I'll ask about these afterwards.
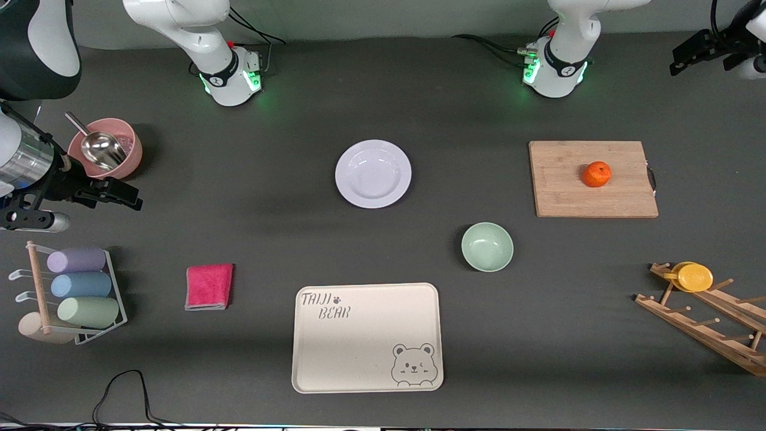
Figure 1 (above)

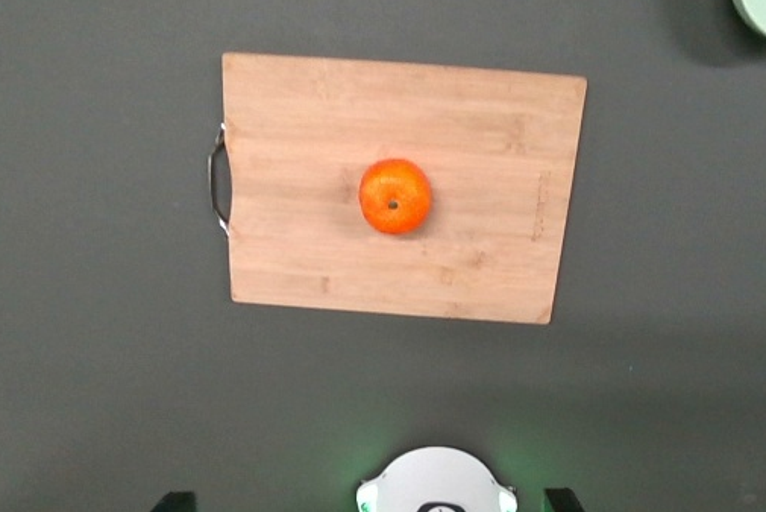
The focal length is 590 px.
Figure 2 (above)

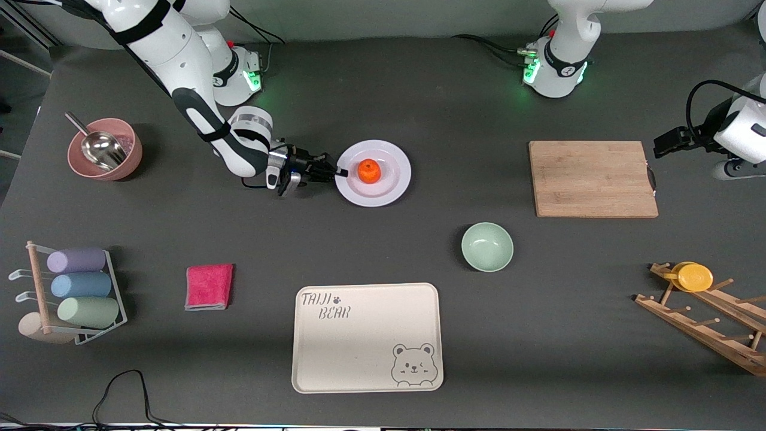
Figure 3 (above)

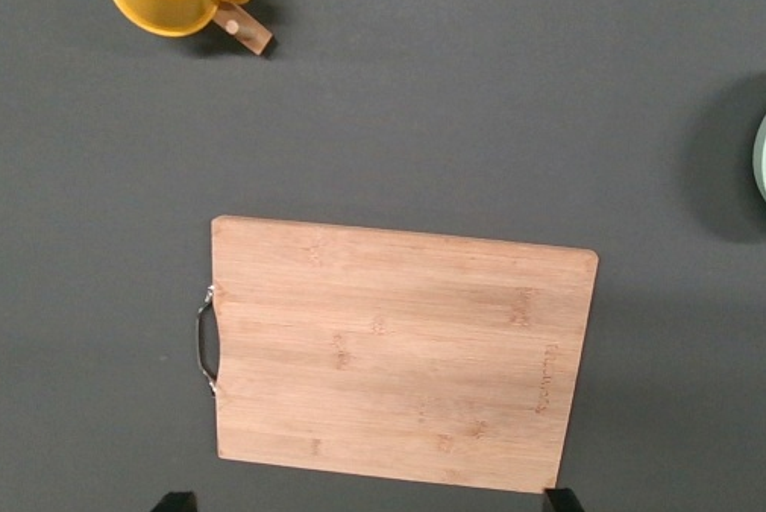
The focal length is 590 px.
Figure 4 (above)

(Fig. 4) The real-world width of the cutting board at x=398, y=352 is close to 0.33 metres.
